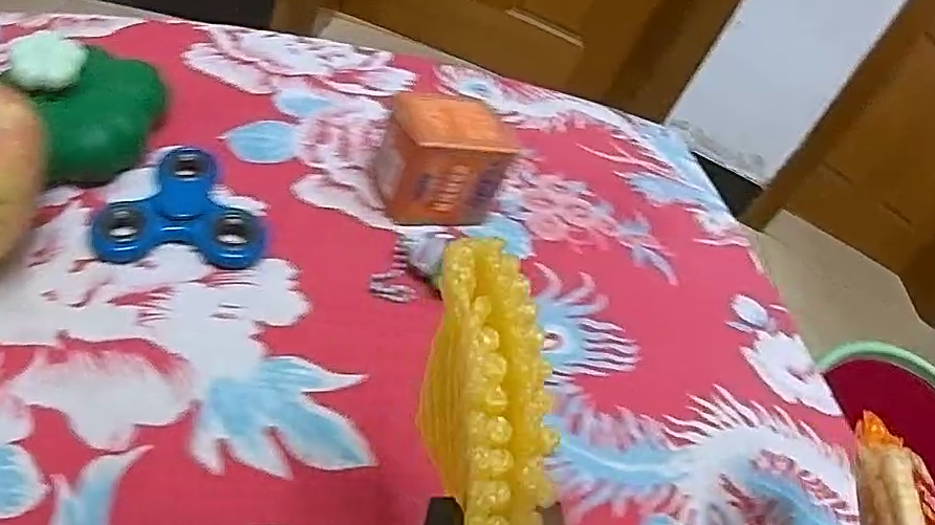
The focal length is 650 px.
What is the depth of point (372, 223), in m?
0.27
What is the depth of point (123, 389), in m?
0.18
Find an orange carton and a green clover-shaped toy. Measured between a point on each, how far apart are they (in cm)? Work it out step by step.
Orange carton: pixel (443, 158), depth: about 25.6 cm
Green clover-shaped toy: pixel (100, 121), depth: about 21.5 cm
Offset across the image: about 14.2 cm
Depth offset = 25.6 - 21.5 = 4.1 cm
Distance = sqrt(offset across the image^2 + depth offset^2) = sqrt(14.2^2 + 4.1^2) = 14.8 cm
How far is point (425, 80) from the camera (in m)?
0.37
